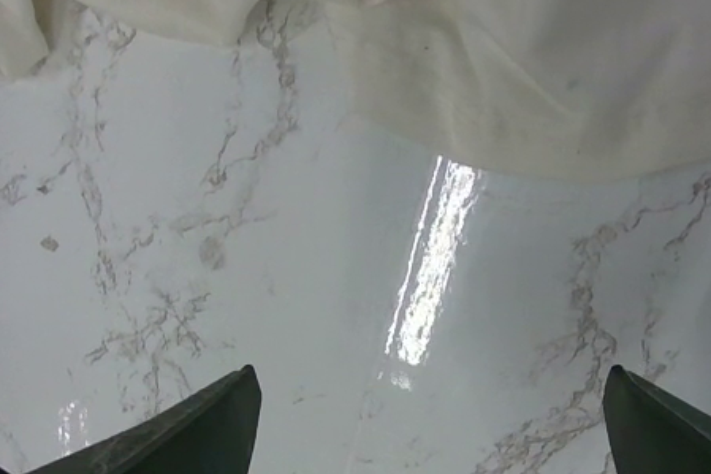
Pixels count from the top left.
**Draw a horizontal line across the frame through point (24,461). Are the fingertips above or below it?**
above

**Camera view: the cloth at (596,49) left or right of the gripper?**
right

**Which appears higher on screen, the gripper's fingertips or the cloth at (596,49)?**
the cloth at (596,49)

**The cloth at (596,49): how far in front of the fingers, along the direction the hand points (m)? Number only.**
0.089

